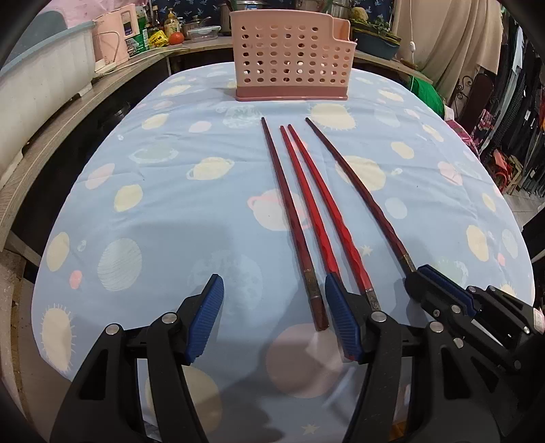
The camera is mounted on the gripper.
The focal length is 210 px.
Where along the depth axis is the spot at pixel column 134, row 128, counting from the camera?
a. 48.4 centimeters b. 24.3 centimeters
b
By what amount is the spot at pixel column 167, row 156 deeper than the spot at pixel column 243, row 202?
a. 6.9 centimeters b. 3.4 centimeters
b
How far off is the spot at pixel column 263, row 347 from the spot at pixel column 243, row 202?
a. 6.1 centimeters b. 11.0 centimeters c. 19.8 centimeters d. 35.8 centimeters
b
